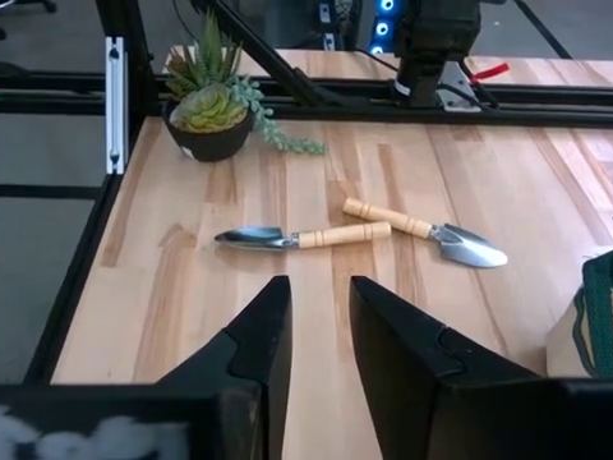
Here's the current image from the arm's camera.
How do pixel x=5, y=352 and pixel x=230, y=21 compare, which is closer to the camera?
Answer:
Pixel x=230, y=21.
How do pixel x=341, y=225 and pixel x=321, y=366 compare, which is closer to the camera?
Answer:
Pixel x=321, y=366.
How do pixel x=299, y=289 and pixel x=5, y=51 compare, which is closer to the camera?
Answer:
Pixel x=299, y=289.
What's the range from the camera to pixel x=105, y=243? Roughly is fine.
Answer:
403 mm.
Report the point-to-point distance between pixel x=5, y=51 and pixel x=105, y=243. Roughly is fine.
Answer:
2429 mm.
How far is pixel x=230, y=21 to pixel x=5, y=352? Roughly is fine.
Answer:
1179 mm.
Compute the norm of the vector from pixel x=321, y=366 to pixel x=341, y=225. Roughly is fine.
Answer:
154 mm.
